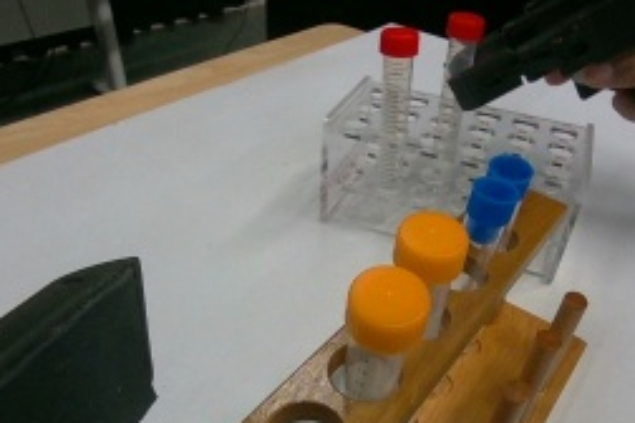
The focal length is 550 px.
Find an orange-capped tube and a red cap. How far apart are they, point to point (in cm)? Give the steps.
Orange-capped tube: at (386, 313), depth ≈ 13.2 cm
Red cap: at (396, 36), depth ≈ 28.4 cm
Gap across the image ≈ 13.0 cm
Depth gap = 28.4 − 13.2 = 15.2 cm
Distance = √(gap across the image² + depth gap²) = √(13.0² + 15.2²) = 20.0 cm
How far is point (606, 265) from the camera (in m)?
0.354
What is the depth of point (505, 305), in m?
0.296
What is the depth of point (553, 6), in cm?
32.8
